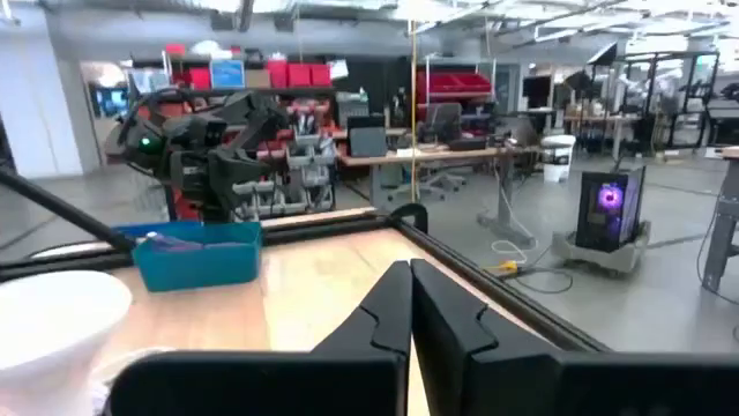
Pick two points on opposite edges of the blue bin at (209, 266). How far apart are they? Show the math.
Actual size ≈ 18.4 cm
Edges: (134, 260), (259, 247)
Size in pixels = √((259 − 134)² + (260 − 247)²) = 126 px
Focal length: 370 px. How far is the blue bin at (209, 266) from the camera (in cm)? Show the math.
Depth = focal length × actual size ÷ size in pixels = 370 × 18.4 ÷ 126 = 54.0 cm
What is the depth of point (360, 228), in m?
0.823
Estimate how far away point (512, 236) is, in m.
3.123
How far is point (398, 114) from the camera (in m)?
4.998
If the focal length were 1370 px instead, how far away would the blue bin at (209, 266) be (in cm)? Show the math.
Depth = focal length × actual size ÷ size in pixels = 1370 × 18.4 ÷ 126 = 200.1 cm
